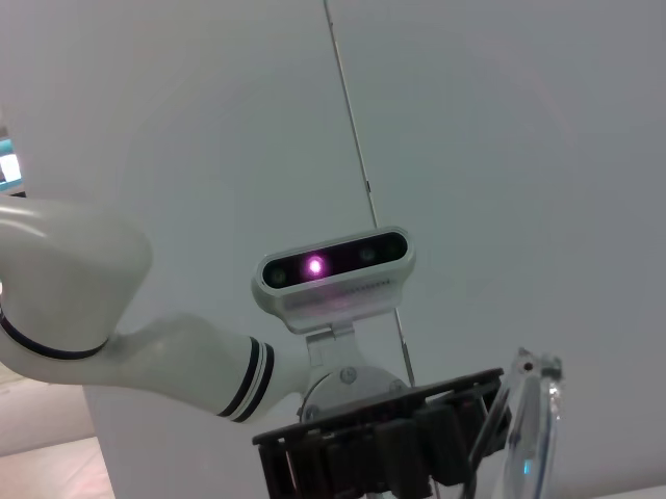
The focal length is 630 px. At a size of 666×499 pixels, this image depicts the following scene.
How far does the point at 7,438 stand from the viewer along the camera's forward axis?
349.8 cm

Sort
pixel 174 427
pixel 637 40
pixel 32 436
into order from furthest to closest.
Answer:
pixel 32 436, pixel 174 427, pixel 637 40

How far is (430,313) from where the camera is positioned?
0.666 meters

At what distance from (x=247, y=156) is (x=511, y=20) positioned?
0.295m

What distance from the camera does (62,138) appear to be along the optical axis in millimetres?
669

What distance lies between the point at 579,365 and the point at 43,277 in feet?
1.710

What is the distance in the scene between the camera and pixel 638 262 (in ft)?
2.117

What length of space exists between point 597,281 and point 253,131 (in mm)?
386

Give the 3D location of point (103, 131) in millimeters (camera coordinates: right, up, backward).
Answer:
(-247, 125, -664)

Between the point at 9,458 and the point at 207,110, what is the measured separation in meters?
3.461

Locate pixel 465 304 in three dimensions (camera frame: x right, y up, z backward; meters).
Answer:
(0.132, -0.056, -0.662)

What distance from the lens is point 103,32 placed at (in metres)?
0.651

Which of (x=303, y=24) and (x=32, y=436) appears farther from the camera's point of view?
(x=32, y=436)

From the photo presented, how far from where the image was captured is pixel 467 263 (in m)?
0.656

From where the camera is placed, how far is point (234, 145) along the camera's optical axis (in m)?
0.656

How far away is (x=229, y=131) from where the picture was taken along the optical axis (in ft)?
2.148

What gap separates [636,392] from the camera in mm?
662

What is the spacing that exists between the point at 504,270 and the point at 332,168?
207mm

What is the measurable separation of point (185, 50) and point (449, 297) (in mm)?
372

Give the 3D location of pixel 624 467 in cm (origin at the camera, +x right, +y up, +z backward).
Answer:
(30.1, -22.9, -67.3)

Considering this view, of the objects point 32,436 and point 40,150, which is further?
point 32,436

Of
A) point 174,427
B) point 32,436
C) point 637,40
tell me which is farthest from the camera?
point 32,436

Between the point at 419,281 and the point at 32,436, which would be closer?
the point at 419,281
